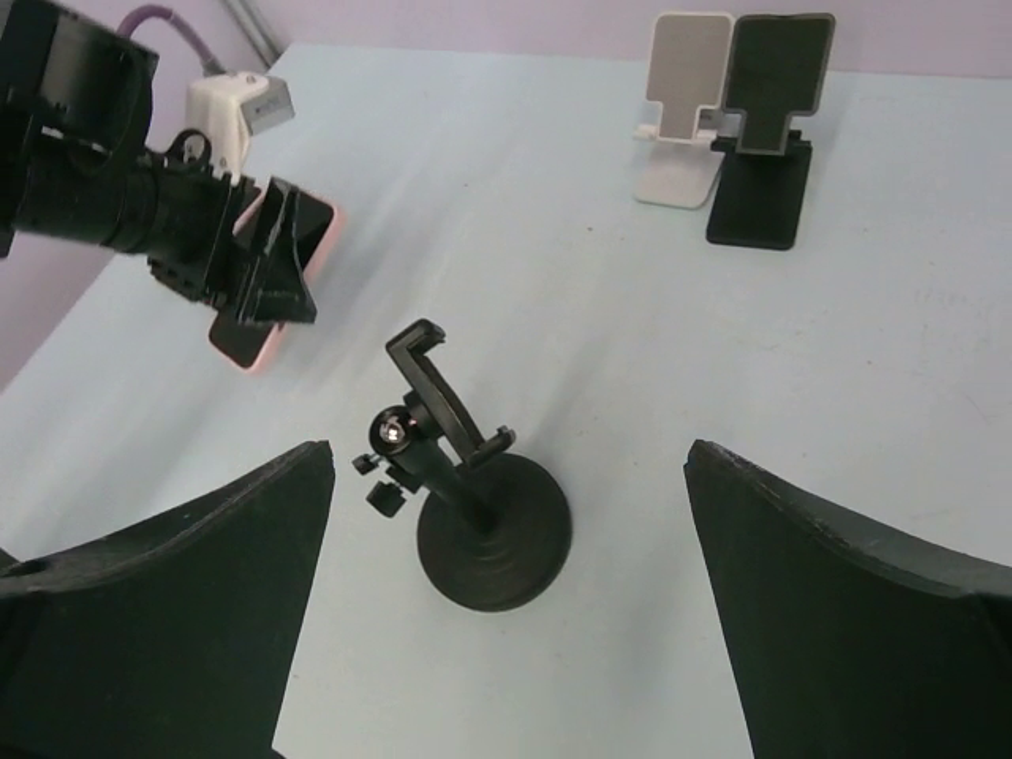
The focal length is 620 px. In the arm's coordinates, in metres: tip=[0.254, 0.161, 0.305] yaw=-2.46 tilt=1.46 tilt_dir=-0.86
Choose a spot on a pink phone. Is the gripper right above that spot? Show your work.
Pink phone: at (247, 347)
Going straight down, the gripper lands at: (639, 651)
Offset right in the picture: about -0.280 m
Offset up in the picture: about 0.227 m
Picture right, in the arm's axes = (cos(yaw), sin(yaw)) = (cos(-2.46), sin(-2.46)) = (-0.777, -0.630)
Picture up, in the arm's axes = (-sin(yaw), cos(yaw)) = (0.630, -0.777)
Move = offset right * picture right + offset up * picture up = -0.280 * (-0.777, -0.630) + 0.227 * (0.630, -0.777) = (0.361, 0.000) m
Goal = tip + move = (0.254, 0.161) + (0.361, 0.000) = (0.615, 0.161) m
Distance to move = sqrt(0.361^2 + 0.000^2) = 0.361 m
Lined up (within 0.02 m)? 0.361 >= 0.02, so no
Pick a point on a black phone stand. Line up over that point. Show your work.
Black phone stand: at (494, 522)
Going straight down, the gripper lands at: (639, 651)
Offset right in the picture: about -0.088 m
Offset up in the picture: about 0.085 m
Picture right, in the arm's axes = (cos(yaw), sin(yaw)) = (cos(-2.46), sin(-2.46)) = (-0.777, -0.630)
Picture up, in the arm's axes = (-sin(yaw), cos(yaw)) = (0.630, -0.777)
Move = offset right * picture right + offset up * picture up = -0.088 * (-0.777, -0.630) + 0.085 * (0.630, -0.777) = (0.122, -0.011) m
Goal = tip + move = (0.254, 0.161) + (0.122, -0.011) = (0.376, 0.150) m
Distance to move = sqrt(0.122^2 + (-0.011)^2) = 0.122 m
Lined up already (within 0.02 m)? 0.122 >= 0.02, so no
